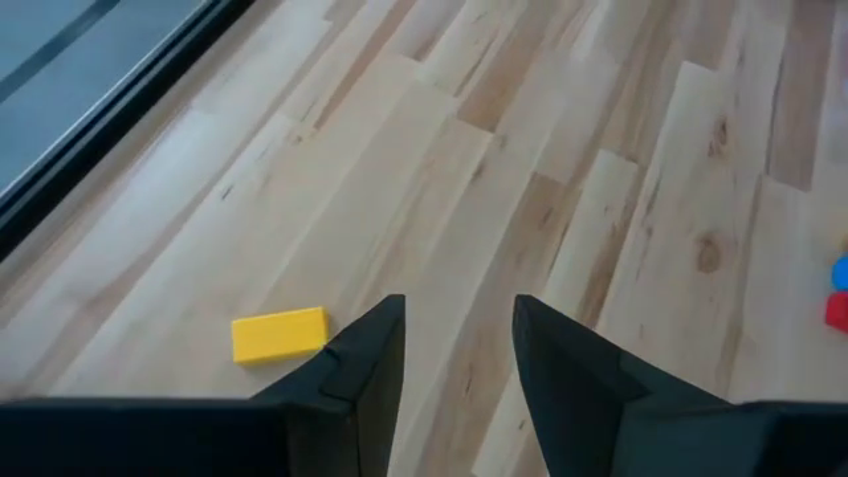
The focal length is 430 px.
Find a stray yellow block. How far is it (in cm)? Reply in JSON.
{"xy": [281, 335], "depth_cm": 28.6}
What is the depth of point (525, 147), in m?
0.37
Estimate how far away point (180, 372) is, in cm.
28.9
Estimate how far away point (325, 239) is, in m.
0.33
